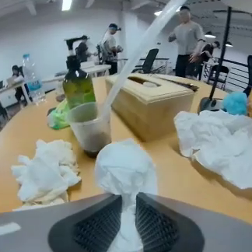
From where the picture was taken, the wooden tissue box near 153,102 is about 18.4 cm away.
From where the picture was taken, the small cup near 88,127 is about 16.5 cm away.
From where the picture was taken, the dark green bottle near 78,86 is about 21.9 cm away.
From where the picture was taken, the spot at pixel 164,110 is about 20.0 cm away.
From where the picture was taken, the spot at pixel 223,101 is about 26.9 cm away.
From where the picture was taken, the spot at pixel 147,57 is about 212.3 cm away.
